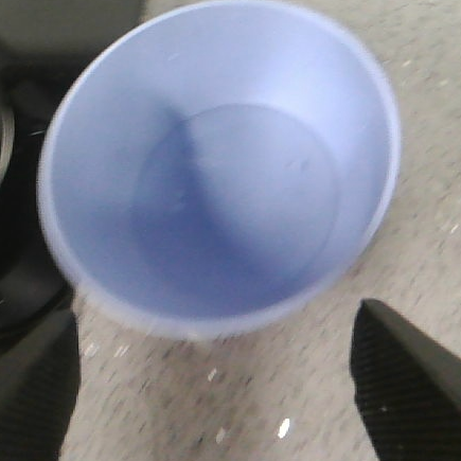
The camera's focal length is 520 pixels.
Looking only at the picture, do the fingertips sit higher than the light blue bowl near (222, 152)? no
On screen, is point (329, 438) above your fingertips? no
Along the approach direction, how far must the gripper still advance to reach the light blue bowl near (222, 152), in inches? 6.5
